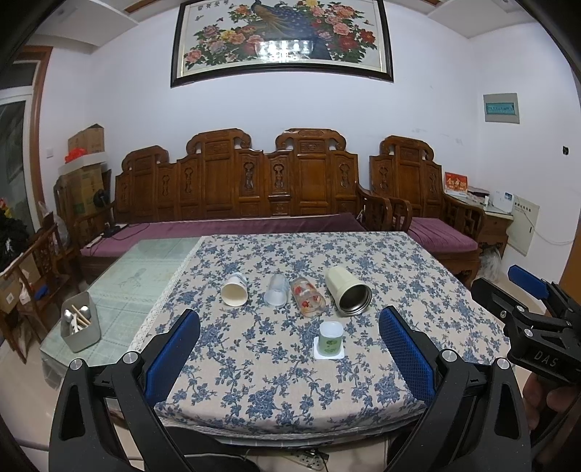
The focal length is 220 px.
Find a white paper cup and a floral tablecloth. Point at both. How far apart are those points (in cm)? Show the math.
White paper cup: pixel (234, 288), depth ≈ 55.1 cm
Floral tablecloth: pixel (275, 366), depth ≈ 39.3 cm
Gap across the image ≈ 17.1 cm
Depth gap = 55.1 − 39.3 = 15.8 cm
Distance = √(gap across the image² + depth gap²) = √(17.1² + 15.8²) = 23.3 cm
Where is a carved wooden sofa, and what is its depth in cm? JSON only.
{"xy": [254, 188], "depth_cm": 159.3}
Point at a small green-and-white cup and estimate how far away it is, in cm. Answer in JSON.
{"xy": [330, 340], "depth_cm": 39.1}
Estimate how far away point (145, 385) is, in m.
0.06
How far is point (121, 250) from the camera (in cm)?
110.8
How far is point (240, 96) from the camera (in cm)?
139.3
